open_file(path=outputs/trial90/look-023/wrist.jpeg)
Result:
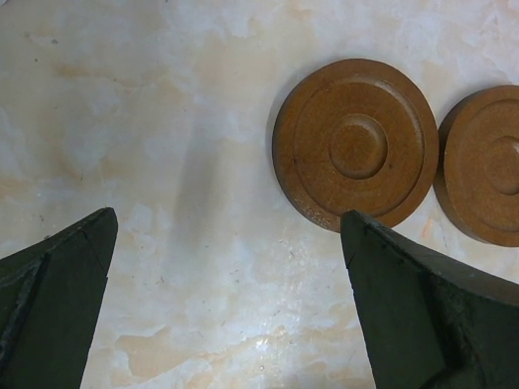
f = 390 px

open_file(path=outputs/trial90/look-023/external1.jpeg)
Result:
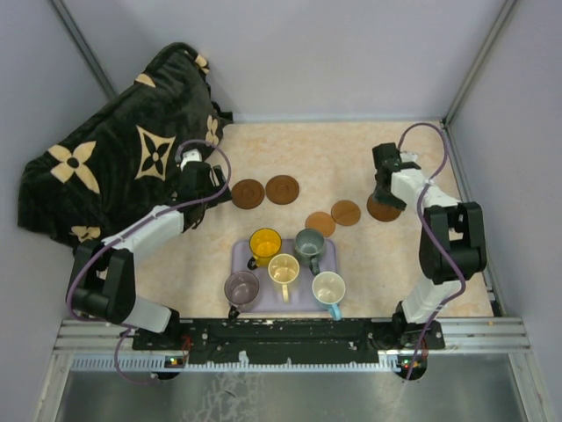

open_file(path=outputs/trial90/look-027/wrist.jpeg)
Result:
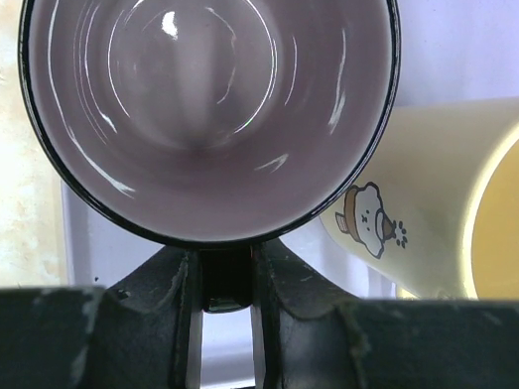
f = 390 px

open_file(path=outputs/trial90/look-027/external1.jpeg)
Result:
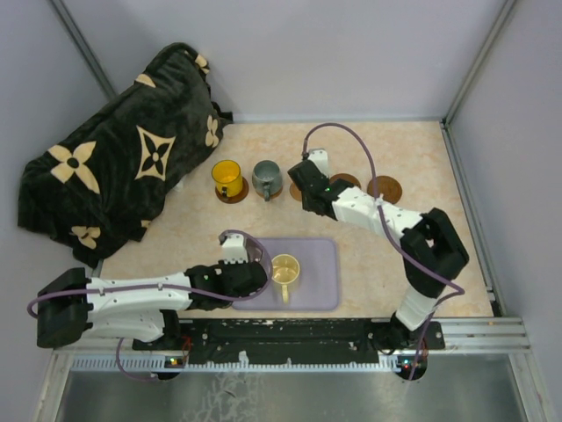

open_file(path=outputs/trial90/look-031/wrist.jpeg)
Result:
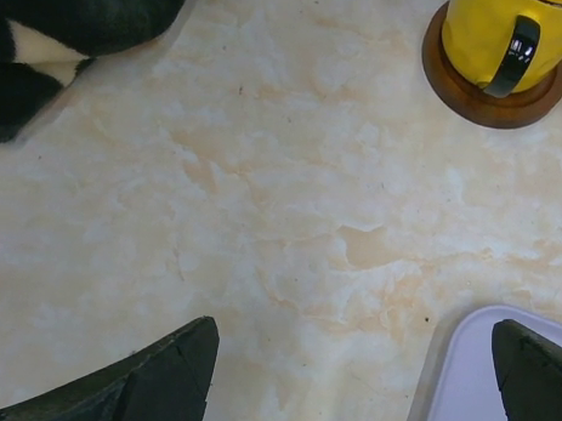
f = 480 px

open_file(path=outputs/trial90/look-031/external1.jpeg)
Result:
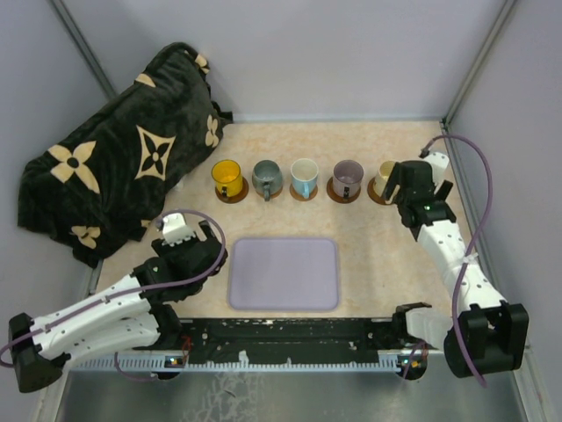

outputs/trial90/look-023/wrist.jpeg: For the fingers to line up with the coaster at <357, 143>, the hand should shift 8 centimetres to the right.
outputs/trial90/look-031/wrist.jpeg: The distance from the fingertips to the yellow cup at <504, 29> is 21 centimetres.
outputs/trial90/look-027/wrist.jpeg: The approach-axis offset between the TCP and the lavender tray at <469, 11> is 11 centimetres.
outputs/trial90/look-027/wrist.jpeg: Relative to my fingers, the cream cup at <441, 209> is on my right.
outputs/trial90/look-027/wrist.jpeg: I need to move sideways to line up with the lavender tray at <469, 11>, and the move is 12 centimetres to the right.
